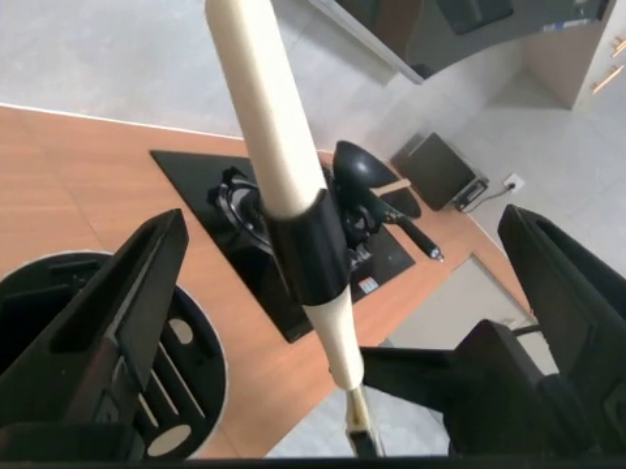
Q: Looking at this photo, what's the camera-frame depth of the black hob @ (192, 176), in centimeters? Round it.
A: 77 cm
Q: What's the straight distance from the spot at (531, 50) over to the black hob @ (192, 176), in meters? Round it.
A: 1.52 m
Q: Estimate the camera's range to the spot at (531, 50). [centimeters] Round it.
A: 165 cm
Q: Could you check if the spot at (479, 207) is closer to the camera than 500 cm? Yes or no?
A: yes
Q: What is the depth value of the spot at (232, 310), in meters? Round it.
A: 0.62 m
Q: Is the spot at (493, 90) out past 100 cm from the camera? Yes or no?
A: yes
